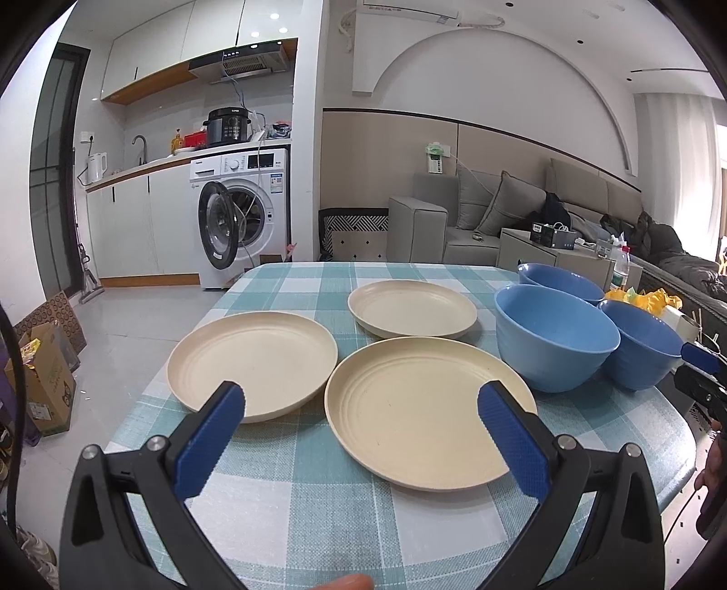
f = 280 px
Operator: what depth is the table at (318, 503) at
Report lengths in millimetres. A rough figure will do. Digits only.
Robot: 160
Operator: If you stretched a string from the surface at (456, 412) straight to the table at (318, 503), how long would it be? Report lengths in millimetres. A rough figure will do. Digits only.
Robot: 151
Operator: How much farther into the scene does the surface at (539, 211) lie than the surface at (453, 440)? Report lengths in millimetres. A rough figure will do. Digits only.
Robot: 1319
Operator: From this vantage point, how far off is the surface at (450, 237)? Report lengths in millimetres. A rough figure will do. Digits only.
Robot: 1503
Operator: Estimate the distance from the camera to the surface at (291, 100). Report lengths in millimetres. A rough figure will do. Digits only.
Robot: 1656
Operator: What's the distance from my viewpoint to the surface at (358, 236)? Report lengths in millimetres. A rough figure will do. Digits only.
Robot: 2119
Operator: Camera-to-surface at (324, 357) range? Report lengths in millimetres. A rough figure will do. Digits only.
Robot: 307
